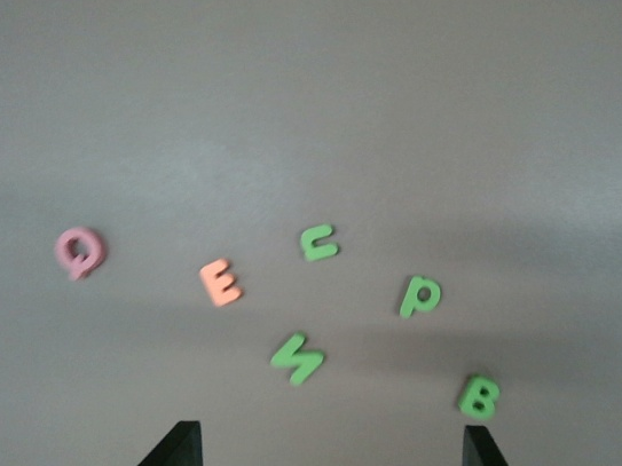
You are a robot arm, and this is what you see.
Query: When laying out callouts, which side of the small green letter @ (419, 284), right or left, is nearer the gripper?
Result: Left
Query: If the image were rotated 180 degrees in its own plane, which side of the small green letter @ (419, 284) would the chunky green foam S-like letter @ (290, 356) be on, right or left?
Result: Right
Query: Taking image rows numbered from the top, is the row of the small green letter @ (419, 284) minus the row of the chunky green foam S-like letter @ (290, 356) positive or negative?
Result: Negative
